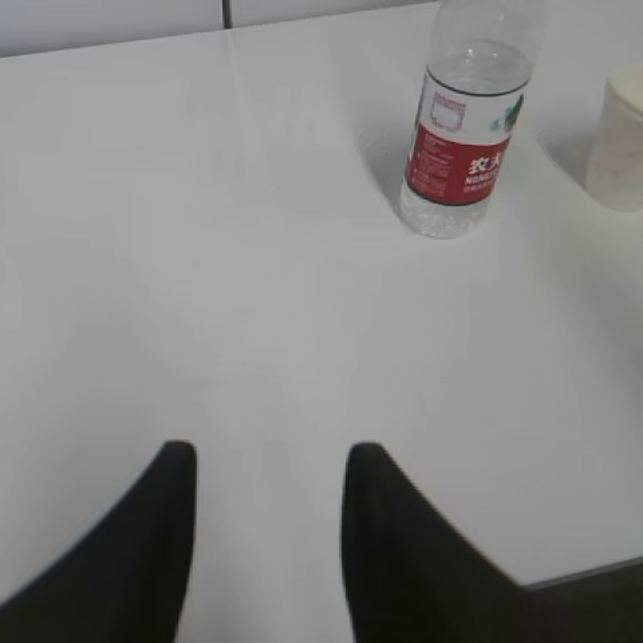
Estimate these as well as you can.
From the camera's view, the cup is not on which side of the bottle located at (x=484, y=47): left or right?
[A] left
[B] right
A
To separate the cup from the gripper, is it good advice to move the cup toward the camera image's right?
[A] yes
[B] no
A
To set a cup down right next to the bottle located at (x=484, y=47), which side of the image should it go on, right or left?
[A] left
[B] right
B
